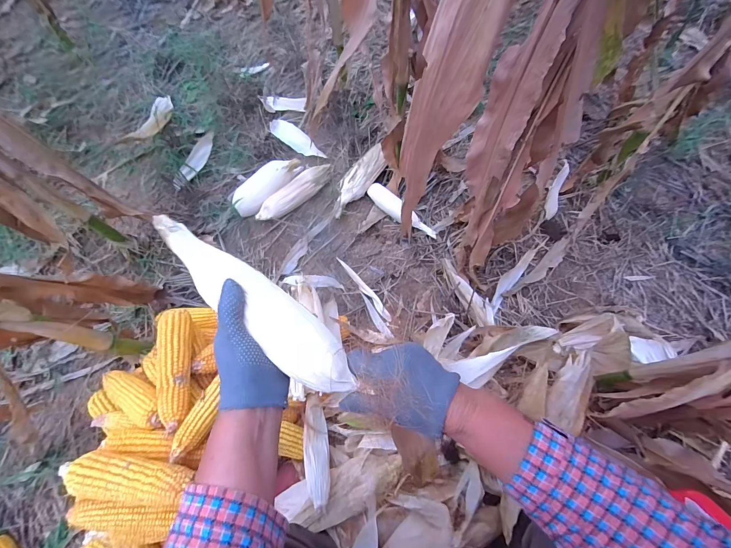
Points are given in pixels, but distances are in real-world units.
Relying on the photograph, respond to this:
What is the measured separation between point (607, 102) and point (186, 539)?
1.39 metres

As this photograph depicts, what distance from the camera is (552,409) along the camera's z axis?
21.65 inches

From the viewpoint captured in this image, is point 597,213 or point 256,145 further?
point 256,145

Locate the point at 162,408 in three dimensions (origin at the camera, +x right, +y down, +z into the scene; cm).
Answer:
(-34.9, 23.1, 55.9)

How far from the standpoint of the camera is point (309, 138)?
3.466 feet

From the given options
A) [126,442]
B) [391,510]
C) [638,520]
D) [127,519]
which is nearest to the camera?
[638,520]

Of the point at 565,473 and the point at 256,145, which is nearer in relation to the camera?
the point at 565,473

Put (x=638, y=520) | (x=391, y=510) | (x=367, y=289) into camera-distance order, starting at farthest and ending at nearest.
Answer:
(x=367, y=289), (x=391, y=510), (x=638, y=520)

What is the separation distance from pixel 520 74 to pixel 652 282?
2.480ft

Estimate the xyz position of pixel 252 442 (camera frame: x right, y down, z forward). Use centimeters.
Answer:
(-10.2, 15.2, 29.3)

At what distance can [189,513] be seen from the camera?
260mm

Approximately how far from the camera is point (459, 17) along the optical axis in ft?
1.01

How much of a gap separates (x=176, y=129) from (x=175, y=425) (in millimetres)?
945

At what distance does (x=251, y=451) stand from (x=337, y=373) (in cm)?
10.0

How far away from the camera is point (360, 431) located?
0.70 meters

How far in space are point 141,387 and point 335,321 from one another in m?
0.40

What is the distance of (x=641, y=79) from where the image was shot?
1.06m

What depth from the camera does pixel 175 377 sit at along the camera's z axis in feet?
1.93

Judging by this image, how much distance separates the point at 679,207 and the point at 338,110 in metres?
1.02

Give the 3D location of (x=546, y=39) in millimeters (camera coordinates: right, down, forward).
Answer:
(202, -263, 365)

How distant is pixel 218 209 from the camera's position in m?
0.98

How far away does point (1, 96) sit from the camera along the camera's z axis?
1171 millimetres

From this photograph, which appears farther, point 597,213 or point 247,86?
point 247,86
